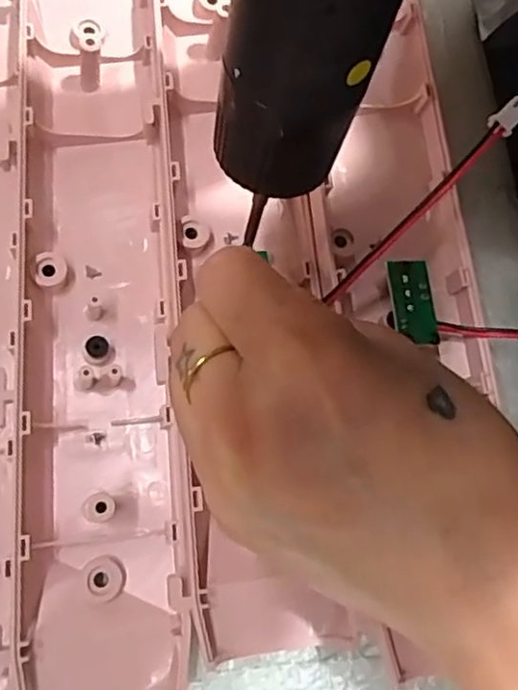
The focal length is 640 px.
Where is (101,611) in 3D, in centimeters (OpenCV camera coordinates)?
(-4.9, 8.2, 20.6)

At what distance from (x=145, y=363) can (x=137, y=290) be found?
1.11 inches

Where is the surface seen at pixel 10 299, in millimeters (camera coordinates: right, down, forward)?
(-92, -17, 235)

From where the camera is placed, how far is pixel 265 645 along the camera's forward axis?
0.668 feet

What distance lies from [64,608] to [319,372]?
0.13m

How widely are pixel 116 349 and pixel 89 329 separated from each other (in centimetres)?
1.3

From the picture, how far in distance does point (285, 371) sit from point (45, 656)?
12.9 centimetres

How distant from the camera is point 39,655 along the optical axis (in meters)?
0.20

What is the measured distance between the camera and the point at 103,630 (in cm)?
20.4

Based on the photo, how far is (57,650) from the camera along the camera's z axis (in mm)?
200

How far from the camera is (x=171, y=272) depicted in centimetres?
22.6

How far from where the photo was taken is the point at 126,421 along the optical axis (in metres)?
0.23

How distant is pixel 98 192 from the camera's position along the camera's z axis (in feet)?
0.80

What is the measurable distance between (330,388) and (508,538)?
0.176 ft

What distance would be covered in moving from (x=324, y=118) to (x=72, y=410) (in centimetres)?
13.4

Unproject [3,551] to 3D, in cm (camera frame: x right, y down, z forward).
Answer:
(-8.3, 6.7, 21.4)

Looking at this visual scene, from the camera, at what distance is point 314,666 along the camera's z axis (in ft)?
0.69

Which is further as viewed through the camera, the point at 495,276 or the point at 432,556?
the point at 495,276

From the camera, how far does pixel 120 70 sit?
256mm
